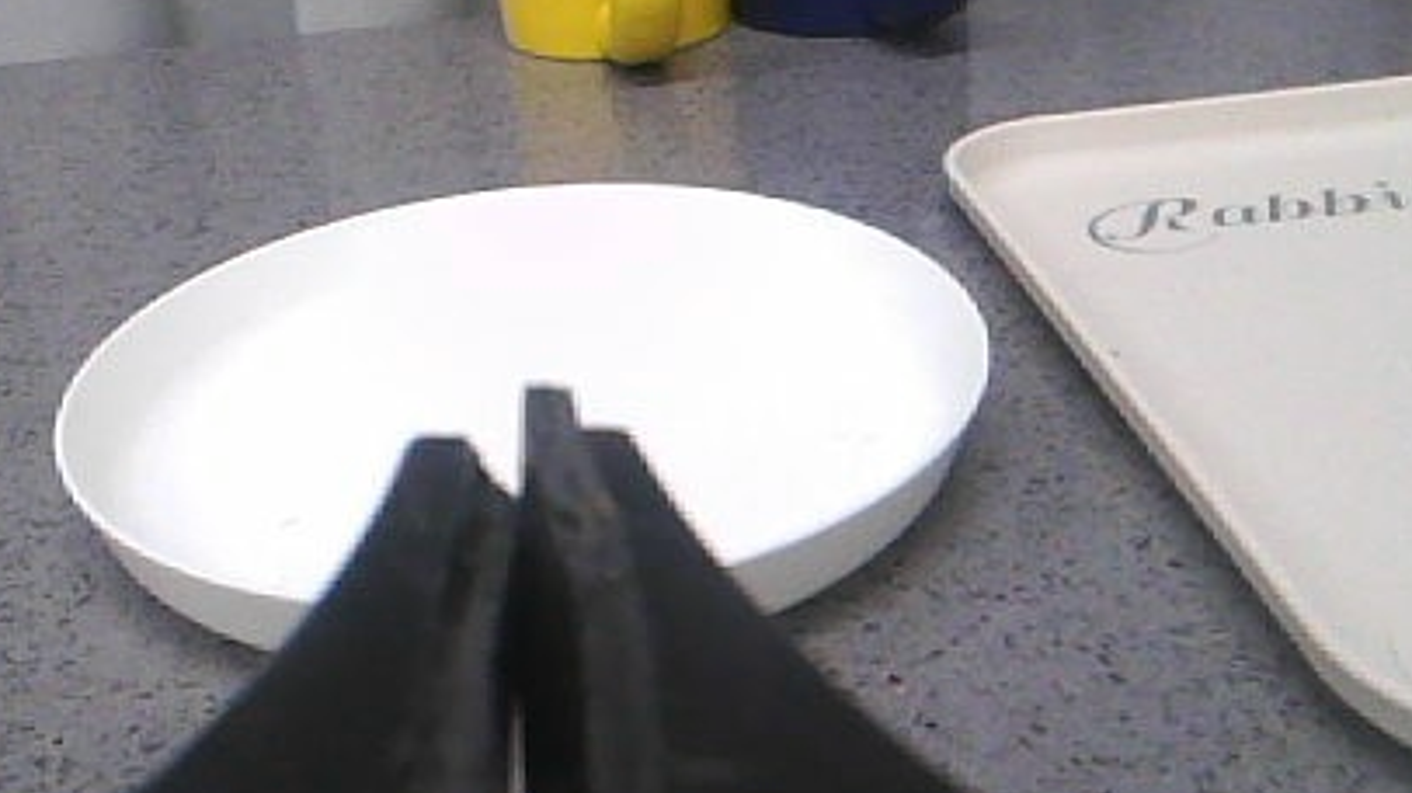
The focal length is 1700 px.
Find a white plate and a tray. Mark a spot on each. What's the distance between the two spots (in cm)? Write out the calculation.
White plate: pixel (544, 342), depth ≈ 39.7 cm
Tray: pixel (1375, 342), depth ≈ 34.7 cm
Offset in the image plane ≈ 16.7 cm
Depth offset = 39.7 − 34.7 = 5.0 cm
Straight-line distance = √(offset in the image plane² + depth offset²) = √(16.7² + 5.0²) = 17.4 cm
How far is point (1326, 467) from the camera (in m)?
0.307
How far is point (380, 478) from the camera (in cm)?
34.5
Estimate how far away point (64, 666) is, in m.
0.295
